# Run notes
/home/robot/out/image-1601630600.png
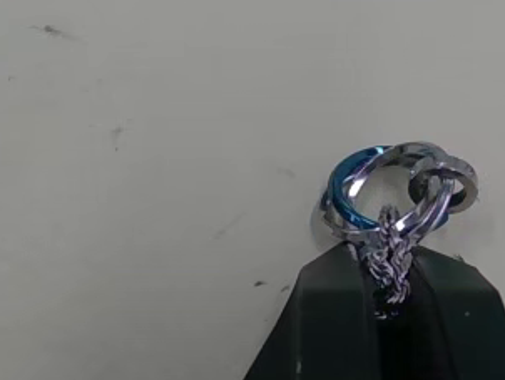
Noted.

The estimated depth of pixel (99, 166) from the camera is 11.5 cm.
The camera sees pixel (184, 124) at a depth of 12.0 cm.
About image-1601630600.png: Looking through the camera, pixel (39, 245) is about 10.6 cm away.
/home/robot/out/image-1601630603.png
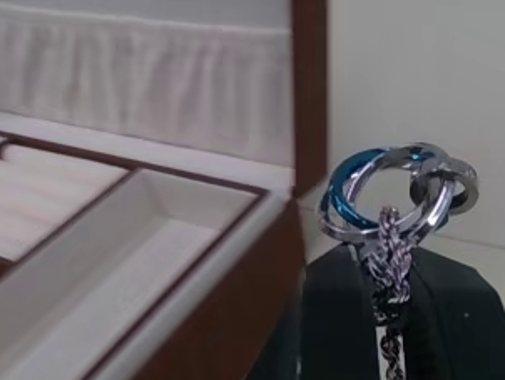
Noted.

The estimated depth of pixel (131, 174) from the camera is 28.3 cm.
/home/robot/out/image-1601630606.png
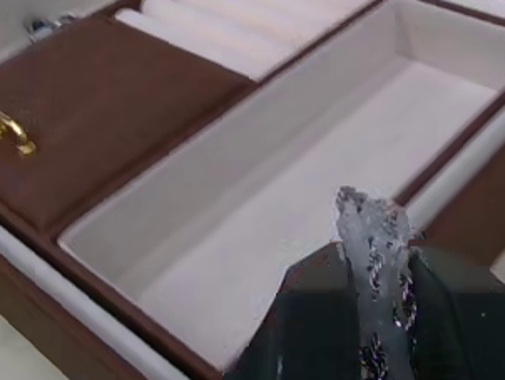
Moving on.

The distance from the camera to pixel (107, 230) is 17.2 cm.
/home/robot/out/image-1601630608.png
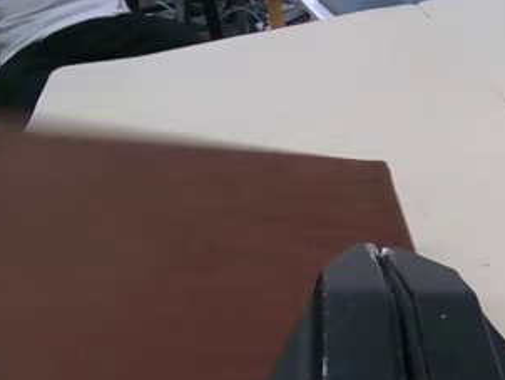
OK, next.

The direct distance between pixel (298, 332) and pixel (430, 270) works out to 1.9 cm.
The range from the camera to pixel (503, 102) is 46.7 cm.
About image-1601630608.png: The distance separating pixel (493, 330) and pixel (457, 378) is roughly 1.2 cm.
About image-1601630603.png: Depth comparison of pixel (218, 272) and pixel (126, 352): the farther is pixel (218, 272).
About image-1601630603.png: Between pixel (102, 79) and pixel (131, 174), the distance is 6.3 cm.
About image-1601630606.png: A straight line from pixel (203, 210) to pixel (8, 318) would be 7.3 cm long.
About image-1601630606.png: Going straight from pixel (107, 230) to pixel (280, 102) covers 6.6 cm.
